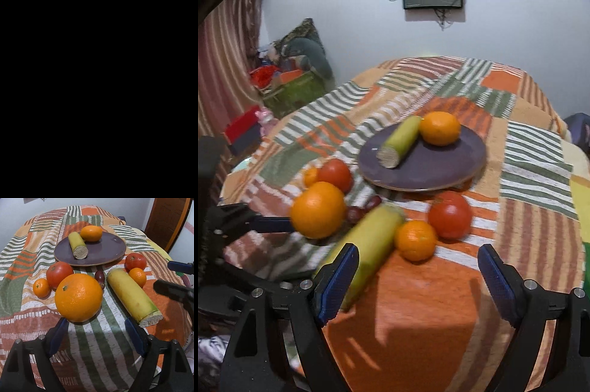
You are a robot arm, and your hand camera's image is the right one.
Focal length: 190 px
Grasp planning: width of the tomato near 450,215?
1.6 inches
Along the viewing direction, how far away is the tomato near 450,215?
6.5 inches
